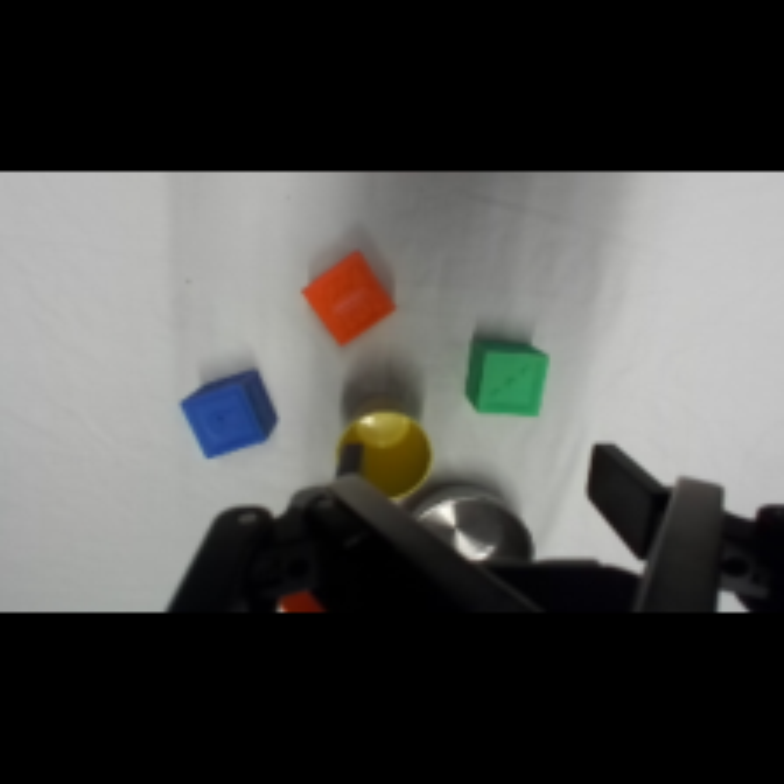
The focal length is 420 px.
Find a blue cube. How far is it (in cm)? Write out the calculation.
Pixel: (229, 414)
Edge pixels: (192, 426), (272, 400)
Size in the image = sqrt((272 - 192)**2 + (426 - 400)**2) = 84 px
True size ~ 7.1 cm
Distance from the camera = focal length * true size / size in the image = 420 * 7.1 / 84 = 35.5 cm
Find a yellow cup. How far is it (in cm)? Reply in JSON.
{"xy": [383, 453], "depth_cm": 42.0}
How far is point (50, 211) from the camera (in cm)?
35.6
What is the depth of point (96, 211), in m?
0.358
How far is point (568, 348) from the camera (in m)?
0.414
